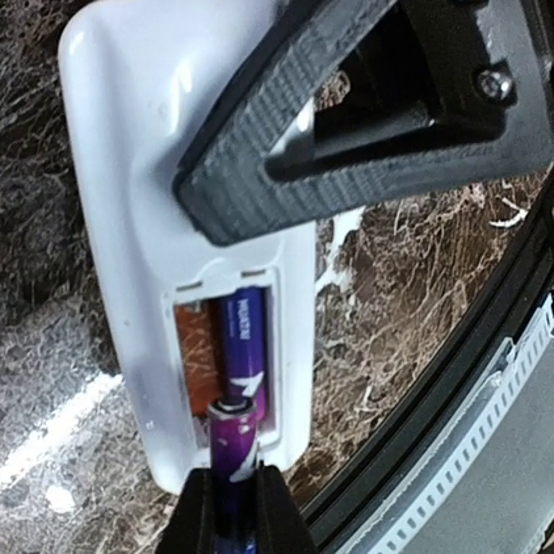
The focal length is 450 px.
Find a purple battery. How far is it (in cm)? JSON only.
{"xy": [243, 309], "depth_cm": 9.7}
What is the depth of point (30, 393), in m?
0.152
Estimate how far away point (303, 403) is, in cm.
11.8
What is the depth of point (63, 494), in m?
0.160
